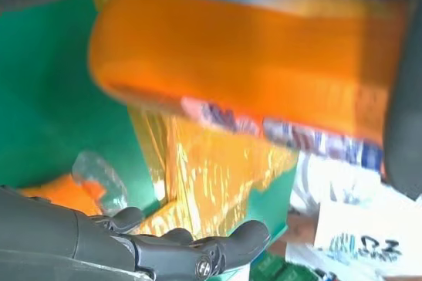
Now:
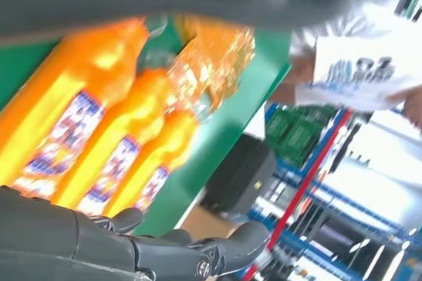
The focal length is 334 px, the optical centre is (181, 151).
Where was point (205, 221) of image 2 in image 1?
out of view
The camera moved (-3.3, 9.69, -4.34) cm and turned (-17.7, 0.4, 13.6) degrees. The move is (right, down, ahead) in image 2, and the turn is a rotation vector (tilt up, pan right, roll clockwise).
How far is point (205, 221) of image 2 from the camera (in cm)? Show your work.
Same point in image 1: out of view, so can't triangulate
Depth ≈ 90.9 cm
